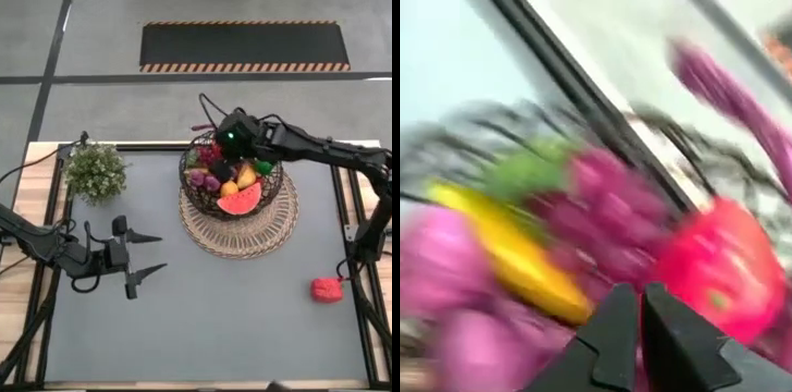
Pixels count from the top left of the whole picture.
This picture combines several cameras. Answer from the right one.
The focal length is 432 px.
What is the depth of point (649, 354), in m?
0.093
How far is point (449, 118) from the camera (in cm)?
31.5
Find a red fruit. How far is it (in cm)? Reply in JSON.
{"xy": [722, 268], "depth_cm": 15.6}
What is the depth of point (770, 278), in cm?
16.0
